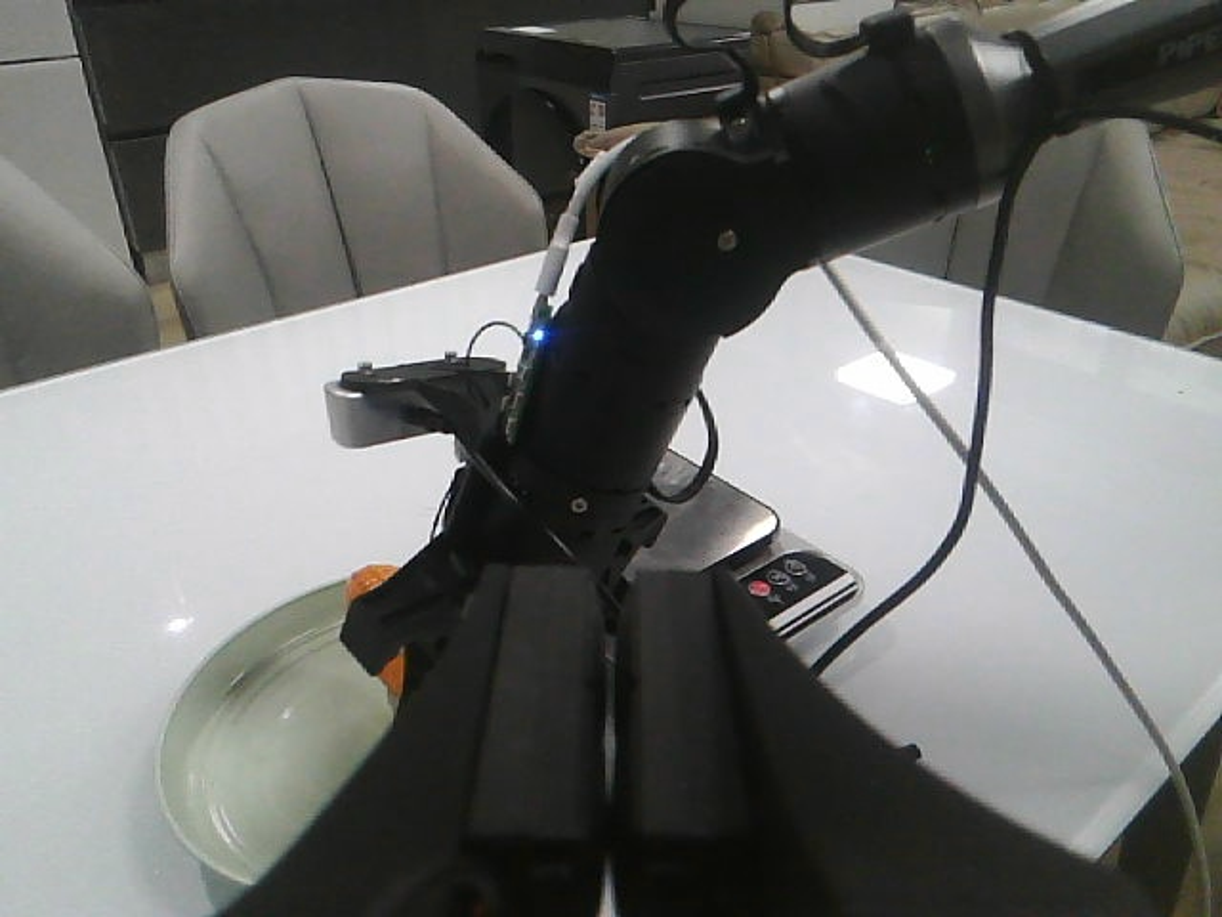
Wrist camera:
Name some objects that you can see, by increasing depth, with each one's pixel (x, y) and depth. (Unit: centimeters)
1. black electronic device: [573, 715], 8.4 cm
2. light green plate: [256, 742], 42.7 cm
3. black electronic device: [795, 585], 50.4 cm
4. gray chair: [67, 302], 97.7 cm
5. gray chair: [1093, 237], 111.9 cm
6. gray chair: [287, 195], 118.0 cm

